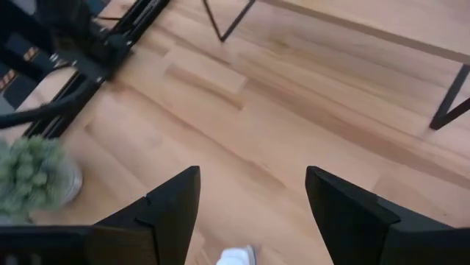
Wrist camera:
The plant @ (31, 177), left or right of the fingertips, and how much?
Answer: 33.0 centimeters left
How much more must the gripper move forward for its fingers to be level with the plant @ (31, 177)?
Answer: ~22.9 centimeters
